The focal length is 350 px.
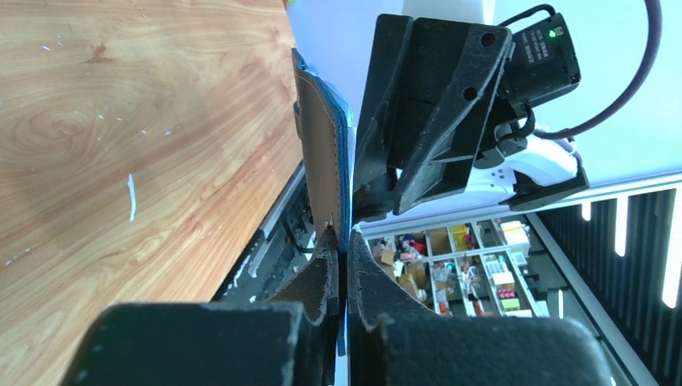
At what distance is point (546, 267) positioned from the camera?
4570 mm

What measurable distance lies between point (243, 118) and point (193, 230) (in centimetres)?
17.4

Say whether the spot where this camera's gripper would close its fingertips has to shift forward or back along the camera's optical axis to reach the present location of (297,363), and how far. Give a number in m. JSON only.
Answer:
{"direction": "back", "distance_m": 0.116}

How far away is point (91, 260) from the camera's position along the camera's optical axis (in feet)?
0.670

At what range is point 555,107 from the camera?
0.720 metres

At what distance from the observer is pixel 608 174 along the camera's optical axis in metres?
0.782

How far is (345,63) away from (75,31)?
57.8 centimetres

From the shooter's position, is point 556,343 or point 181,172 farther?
point 181,172

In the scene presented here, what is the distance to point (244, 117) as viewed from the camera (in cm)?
42.2

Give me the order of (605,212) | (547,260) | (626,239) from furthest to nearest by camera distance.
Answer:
(547,260) → (605,212) → (626,239)

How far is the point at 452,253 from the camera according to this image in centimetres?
508.2

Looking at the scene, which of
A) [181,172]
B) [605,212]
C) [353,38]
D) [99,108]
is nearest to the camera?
[99,108]

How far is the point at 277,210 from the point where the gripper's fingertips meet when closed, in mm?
329

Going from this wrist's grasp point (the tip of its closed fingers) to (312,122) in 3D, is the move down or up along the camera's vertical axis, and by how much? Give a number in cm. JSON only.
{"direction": "up", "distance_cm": 4.6}

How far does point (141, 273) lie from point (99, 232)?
4.1 centimetres

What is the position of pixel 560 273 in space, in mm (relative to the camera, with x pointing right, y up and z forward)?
(2760, -993, 4470)

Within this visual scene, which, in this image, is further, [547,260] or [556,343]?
[547,260]

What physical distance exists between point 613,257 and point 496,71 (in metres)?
4.631

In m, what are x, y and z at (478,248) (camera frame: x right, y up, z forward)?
(1.916, -0.768, 5.082)

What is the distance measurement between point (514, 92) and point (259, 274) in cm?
30.8

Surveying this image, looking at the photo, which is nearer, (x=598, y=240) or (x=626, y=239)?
(x=626, y=239)

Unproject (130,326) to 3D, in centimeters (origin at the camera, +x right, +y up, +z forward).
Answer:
(-2.0, -1.2, 3.2)

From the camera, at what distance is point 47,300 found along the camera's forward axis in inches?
7.00

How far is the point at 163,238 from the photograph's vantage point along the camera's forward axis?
0.860ft

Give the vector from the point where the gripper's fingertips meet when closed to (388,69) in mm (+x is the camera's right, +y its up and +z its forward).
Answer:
(27, 97, 67)

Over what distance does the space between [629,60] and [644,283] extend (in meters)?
3.810

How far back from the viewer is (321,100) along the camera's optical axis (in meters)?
0.120
